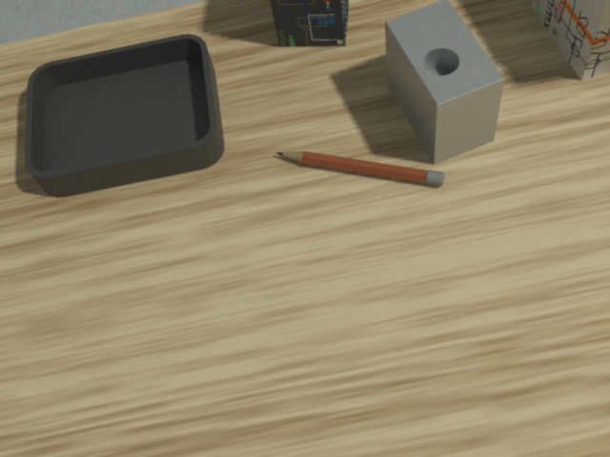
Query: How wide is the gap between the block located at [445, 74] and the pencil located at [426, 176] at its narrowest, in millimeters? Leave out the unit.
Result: 9
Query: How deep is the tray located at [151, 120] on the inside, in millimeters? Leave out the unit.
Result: 23
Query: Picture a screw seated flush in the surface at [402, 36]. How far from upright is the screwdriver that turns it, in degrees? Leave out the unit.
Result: 1
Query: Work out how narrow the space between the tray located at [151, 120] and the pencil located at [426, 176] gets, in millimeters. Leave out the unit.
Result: 41
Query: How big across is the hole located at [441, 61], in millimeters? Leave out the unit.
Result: 23
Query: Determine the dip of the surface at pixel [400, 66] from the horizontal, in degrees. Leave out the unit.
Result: 90
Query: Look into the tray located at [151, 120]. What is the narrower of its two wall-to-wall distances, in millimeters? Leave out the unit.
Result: 99
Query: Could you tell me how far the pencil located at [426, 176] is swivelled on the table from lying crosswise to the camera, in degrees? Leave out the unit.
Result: 15
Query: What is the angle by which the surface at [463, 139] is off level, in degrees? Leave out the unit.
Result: 90
